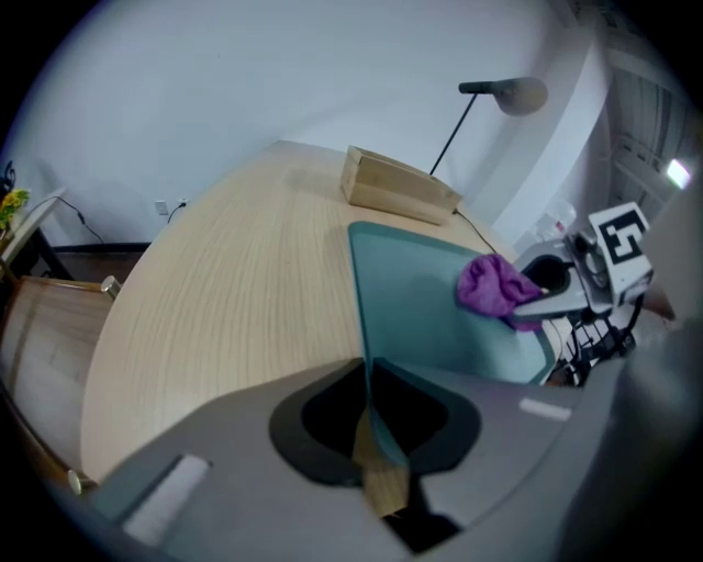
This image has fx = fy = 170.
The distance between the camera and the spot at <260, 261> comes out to 13.0 centimetres.
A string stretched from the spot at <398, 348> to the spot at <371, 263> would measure 9.2 centimetres.
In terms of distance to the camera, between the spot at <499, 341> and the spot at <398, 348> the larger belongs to the spot at <499, 341>.
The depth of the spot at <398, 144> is 69.7 centimetres.
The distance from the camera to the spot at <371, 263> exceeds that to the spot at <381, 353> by 5.4 centimetres.
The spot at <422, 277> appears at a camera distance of 18.7 centimetres.
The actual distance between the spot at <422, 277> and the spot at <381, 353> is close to 10.6 centimetres.
